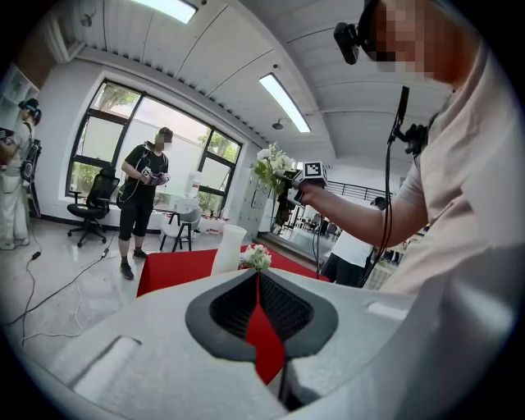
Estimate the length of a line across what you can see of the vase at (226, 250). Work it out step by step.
Real size ≈ 7.4 cm
Edges: (218, 248), (239, 254)
Size in pixels = √((239 − 218)² + (254 − 248)²) = 22 px
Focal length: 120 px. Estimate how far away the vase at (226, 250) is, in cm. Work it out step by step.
Distance = focal length × real size / size in pixels = 120 × 7.4 / 22 = 40.4 cm
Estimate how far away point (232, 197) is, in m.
3.170
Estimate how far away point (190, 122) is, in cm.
225.6
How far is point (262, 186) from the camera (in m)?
3.239
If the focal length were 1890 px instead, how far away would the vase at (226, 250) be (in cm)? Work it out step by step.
Distance = focal length × real size / size in pixels = 1890 × 7.4 / 22 = 635.7 cm
